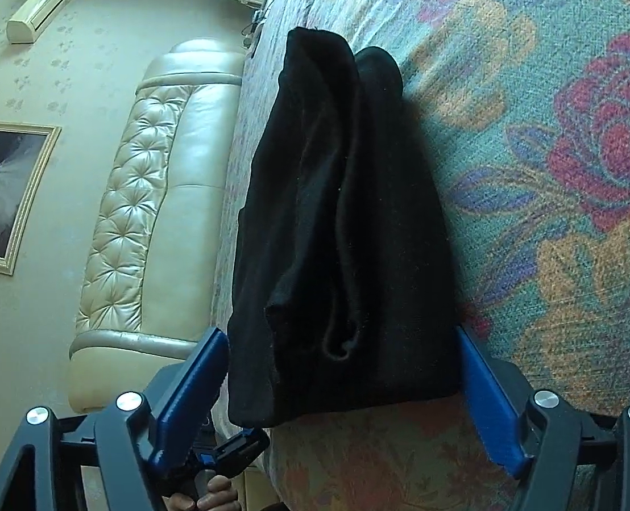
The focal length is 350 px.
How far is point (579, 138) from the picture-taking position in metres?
0.088

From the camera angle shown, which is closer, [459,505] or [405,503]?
[459,505]

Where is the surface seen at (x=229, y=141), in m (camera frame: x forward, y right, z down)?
(1.534, -0.398, -0.520)

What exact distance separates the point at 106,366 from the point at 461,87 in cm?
137.9

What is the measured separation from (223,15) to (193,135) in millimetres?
1448

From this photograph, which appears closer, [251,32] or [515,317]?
[515,317]

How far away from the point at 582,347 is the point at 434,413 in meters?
0.086

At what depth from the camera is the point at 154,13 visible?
2020mm

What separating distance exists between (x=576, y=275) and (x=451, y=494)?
11.2 centimetres

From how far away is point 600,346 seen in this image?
0.079m

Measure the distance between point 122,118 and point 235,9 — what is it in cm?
131.4

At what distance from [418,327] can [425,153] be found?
0.331 feet

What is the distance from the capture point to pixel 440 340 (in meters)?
0.121

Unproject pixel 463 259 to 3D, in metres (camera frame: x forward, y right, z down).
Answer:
(0.146, 0.065, 0.002)

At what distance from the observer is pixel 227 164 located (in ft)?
4.920

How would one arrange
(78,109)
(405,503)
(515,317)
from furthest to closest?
(78,109) > (405,503) > (515,317)

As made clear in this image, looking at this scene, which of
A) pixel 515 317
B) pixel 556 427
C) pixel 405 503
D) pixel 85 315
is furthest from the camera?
pixel 85 315

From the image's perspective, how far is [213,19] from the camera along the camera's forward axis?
2145 millimetres

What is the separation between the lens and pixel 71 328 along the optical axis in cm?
136.2

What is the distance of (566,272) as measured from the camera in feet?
0.311

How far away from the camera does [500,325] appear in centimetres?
12.1

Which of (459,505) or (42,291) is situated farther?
(42,291)

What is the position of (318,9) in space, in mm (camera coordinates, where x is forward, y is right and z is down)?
(474, -2, -402)
